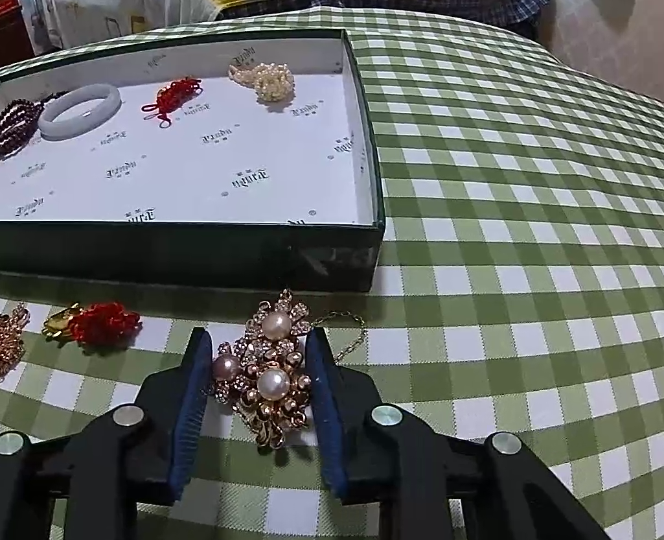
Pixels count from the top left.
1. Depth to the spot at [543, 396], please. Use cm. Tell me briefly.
The z-distance from the camera to the spot at [543, 396] is 12.6 cm.
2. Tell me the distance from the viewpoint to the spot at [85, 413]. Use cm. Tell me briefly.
Relative to the camera, the spot at [85, 413] sits at a depth of 11.2 cm.
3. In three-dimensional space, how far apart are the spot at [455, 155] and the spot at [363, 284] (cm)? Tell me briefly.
The distance separating the spot at [455, 155] and the spot at [363, 284] is roughly 11.3 cm.
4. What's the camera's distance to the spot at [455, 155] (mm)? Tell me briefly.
Relative to the camera, the spot at [455, 155] sits at a depth of 216 mm.
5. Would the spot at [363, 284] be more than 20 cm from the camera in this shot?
no
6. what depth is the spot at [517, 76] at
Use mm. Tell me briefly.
The spot at [517, 76] has a depth from the camera of 312 mm.
